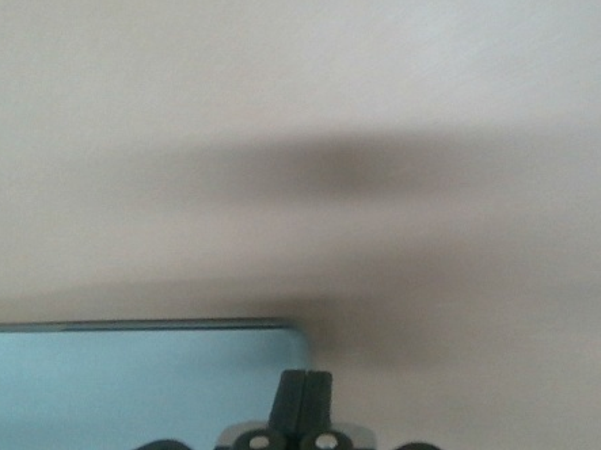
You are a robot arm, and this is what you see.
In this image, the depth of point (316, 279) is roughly 25.6 cm.
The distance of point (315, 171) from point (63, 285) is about 14.6 cm.
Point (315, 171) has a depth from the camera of 24.4 cm.
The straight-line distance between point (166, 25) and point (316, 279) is 13.7 cm.
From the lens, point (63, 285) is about 28.2 cm away.
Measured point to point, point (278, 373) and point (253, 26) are 16.4 cm apart.
